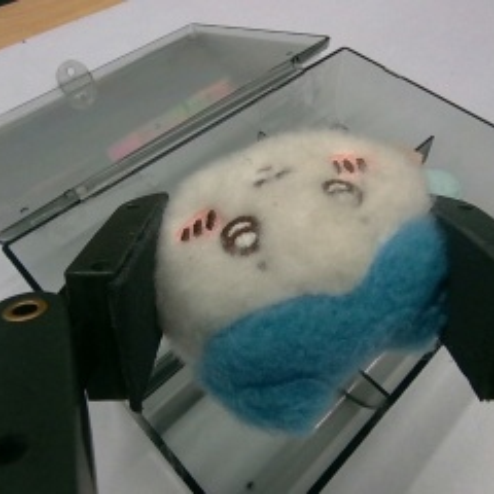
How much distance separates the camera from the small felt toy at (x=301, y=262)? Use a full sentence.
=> From where the picture was taken, the small felt toy at (x=301, y=262) is about 7.0 cm away.
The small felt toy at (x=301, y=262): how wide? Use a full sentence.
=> The small felt toy at (x=301, y=262) has a width of 5.6 cm.
